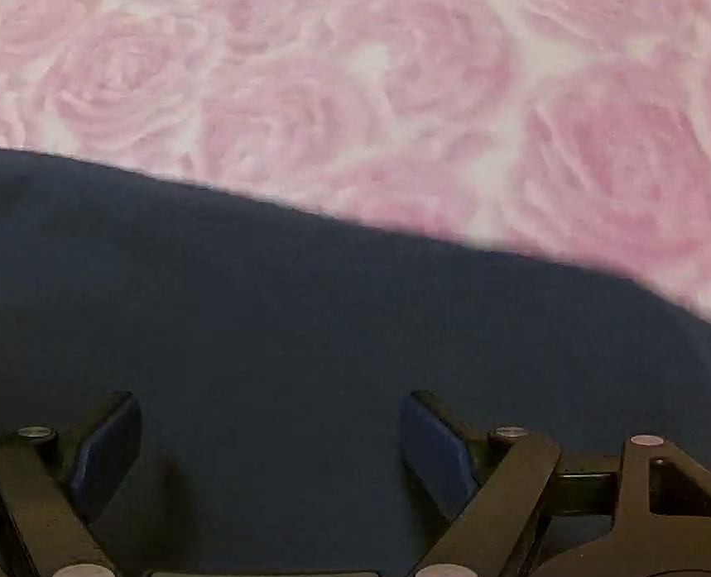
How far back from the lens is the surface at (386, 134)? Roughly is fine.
Estimated at 27 centimetres.

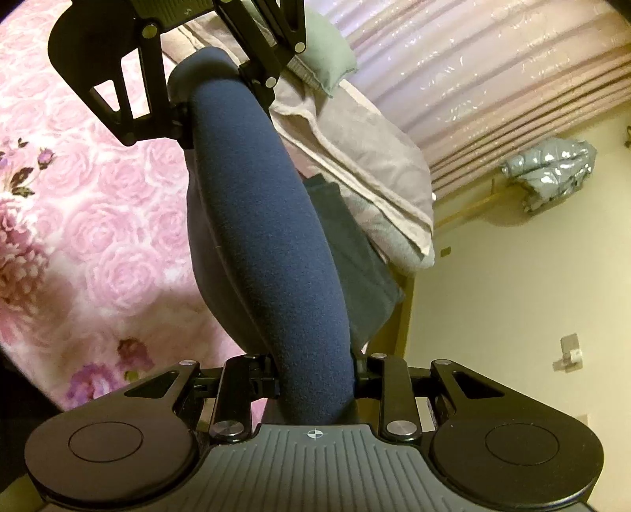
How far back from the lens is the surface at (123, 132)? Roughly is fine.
Estimated at 11 centimetres.

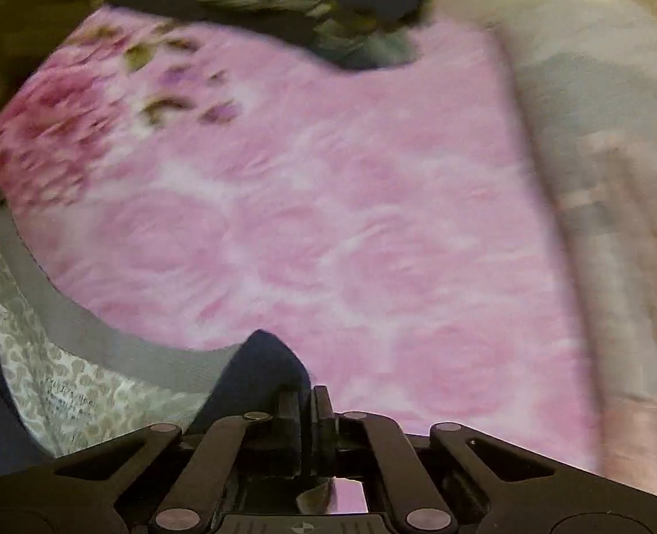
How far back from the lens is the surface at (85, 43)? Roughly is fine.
Estimated at 45 centimetres.

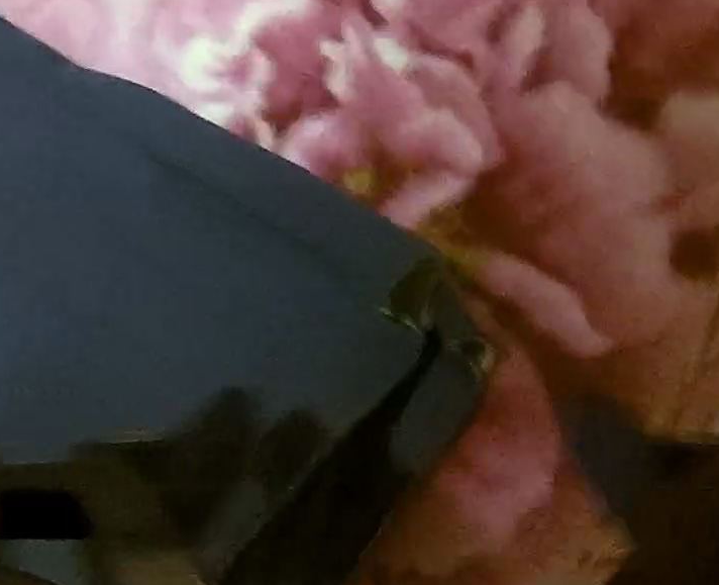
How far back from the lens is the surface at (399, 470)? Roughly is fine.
Estimated at 17 centimetres.

